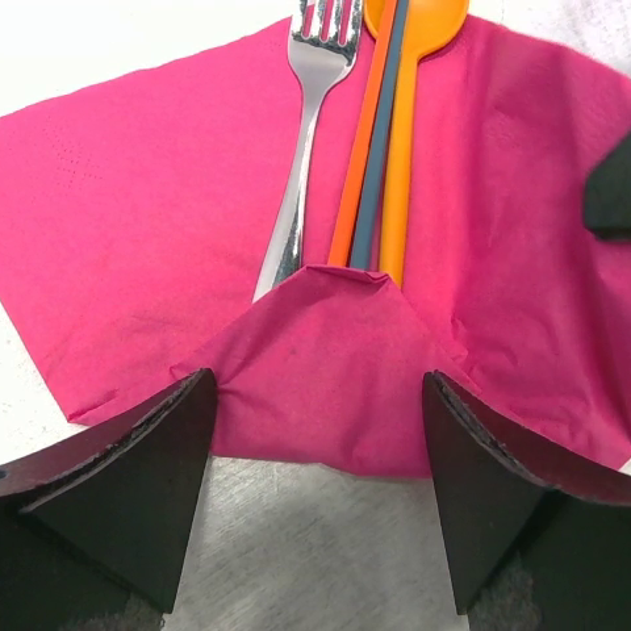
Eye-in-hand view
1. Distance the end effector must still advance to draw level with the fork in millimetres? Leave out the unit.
114
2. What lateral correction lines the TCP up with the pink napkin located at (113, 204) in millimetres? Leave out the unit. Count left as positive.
68
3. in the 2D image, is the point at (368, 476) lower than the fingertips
yes
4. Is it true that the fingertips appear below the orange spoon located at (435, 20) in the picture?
yes
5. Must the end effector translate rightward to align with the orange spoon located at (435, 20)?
yes
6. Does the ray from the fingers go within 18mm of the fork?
no
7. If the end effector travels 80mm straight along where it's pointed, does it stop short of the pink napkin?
no
